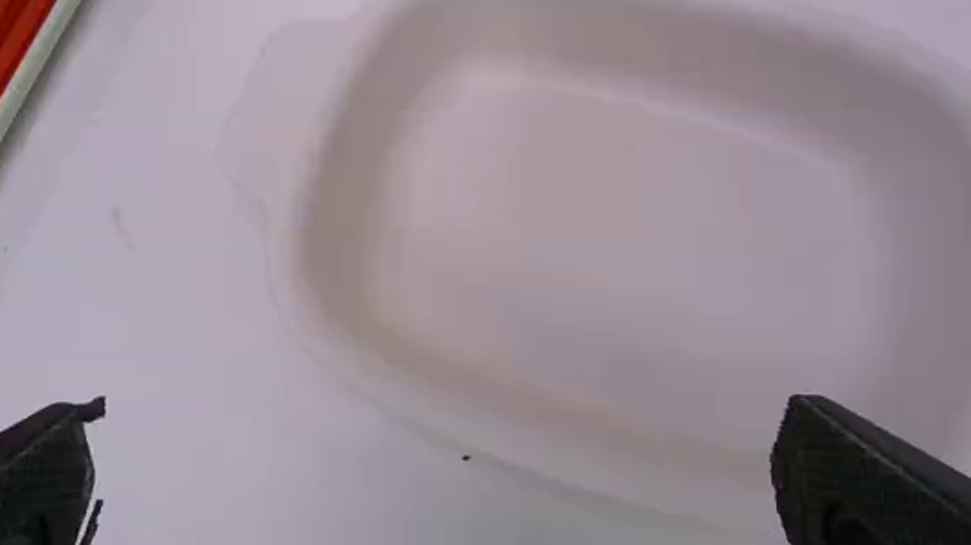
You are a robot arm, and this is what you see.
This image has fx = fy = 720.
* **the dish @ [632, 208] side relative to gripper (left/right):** right
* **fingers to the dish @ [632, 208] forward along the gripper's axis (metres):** 0.136
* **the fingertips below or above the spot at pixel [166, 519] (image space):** above
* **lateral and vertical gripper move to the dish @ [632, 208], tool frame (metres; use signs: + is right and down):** [0.063, 0.038]
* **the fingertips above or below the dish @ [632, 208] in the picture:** below
